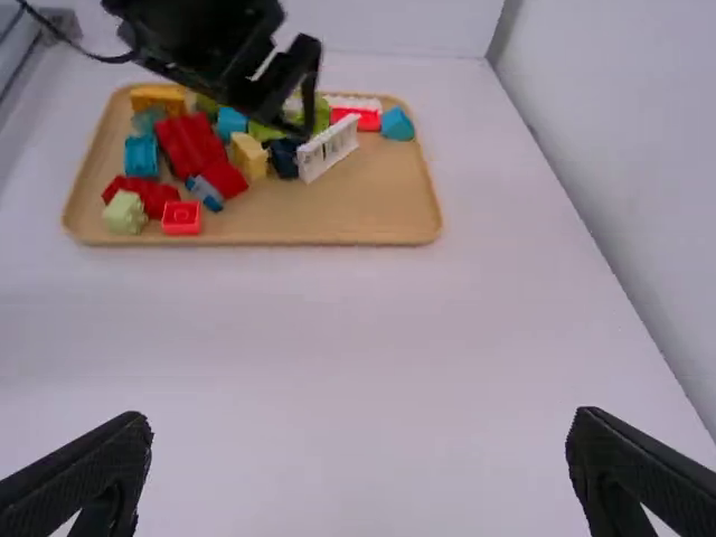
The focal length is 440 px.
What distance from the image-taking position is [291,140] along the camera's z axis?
48.8 cm

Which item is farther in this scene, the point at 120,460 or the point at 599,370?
the point at 599,370

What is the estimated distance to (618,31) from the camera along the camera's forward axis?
0.490m

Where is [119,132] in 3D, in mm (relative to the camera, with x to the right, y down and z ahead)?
(-282, -166, 511)

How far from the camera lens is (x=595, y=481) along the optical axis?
84mm

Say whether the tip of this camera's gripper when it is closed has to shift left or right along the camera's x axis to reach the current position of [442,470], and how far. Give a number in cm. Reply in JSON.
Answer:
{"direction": "right", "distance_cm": 6.2}

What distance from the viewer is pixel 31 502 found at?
63 mm

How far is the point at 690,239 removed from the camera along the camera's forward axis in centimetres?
41.4

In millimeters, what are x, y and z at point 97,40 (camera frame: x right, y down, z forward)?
(-381, -339, 632)

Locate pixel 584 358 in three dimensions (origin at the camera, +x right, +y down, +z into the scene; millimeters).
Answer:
(210, 79, 407)

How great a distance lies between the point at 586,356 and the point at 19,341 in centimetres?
48.9

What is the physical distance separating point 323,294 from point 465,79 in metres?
0.475

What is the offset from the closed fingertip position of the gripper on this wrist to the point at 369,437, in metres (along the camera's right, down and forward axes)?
(0.007, 0.092, 0.243)

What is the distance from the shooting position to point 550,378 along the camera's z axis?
38.9cm

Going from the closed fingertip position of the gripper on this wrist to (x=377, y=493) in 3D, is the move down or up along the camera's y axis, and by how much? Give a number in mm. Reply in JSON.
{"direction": "down", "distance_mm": 124}

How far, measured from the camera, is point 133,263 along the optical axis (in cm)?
40.6

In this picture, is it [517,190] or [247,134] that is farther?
[517,190]

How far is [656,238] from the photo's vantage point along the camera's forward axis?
1.481ft

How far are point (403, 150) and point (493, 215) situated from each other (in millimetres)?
142

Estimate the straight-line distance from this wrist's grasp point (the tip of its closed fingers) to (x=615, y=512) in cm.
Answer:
5.0

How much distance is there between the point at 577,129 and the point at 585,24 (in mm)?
126

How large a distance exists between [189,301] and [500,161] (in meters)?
0.419

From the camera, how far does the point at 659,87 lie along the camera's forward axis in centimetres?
44.0

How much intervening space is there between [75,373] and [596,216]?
1.858 ft

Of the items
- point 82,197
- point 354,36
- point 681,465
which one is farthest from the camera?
point 354,36

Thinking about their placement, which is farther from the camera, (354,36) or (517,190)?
(354,36)

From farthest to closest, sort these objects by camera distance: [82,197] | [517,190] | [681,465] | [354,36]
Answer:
[354,36] → [517,190] → [82,197] → [681,465]
